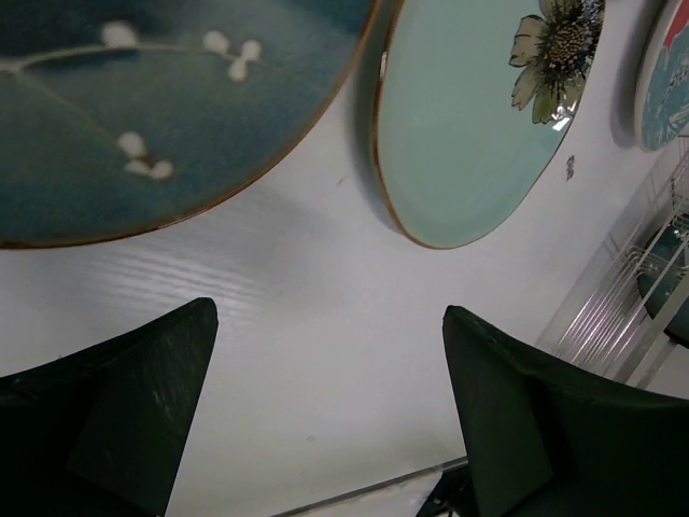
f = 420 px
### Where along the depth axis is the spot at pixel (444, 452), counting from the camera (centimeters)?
It's roughly 56.0 centimeters from the lens.

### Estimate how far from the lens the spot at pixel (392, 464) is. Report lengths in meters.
About 0.463 meters from the camera.

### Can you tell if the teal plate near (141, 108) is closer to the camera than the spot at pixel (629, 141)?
yes

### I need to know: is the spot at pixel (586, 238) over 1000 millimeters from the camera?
no

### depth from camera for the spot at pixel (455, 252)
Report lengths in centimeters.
It's 33.6 centimeters away.

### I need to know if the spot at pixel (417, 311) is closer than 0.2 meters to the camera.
no

